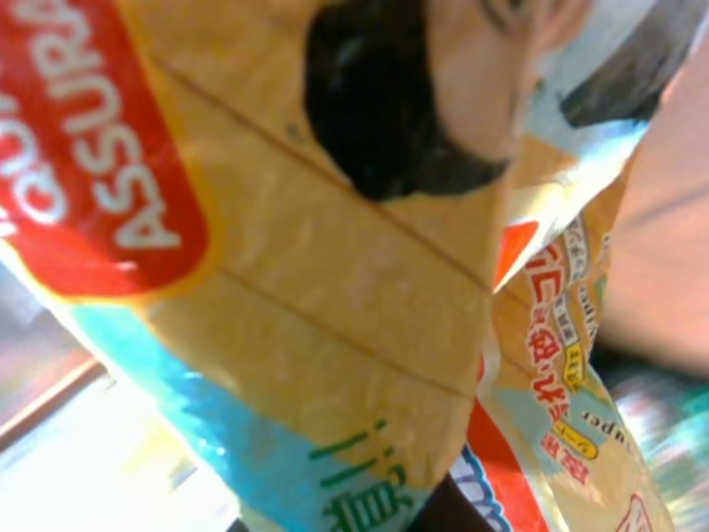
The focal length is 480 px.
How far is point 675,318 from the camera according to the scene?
1.453 feet

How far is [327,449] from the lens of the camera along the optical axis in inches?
2.52

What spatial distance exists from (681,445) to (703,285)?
19.9 cm

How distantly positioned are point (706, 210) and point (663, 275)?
9.3 cm

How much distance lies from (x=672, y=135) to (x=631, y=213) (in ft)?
0.295

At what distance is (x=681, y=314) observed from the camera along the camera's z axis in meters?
0.431

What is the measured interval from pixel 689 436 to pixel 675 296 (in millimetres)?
167

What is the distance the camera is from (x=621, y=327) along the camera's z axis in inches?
20.50

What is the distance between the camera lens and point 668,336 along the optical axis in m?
0.467

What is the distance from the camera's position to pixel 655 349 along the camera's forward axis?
0.500m

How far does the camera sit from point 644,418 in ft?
1.699

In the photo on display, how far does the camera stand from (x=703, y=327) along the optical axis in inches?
16.57

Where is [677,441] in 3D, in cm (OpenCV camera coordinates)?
(32.6, 17.7, 49.1)

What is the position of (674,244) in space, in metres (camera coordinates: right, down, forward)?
(0.253, -0.017, 0.384)

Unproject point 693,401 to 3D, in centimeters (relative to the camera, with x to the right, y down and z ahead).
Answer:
(33.8, 13.5, 48.5)

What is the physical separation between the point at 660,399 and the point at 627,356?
5.6cm

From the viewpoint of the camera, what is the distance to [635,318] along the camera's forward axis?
490mm

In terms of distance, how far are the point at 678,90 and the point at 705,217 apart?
10.0cm
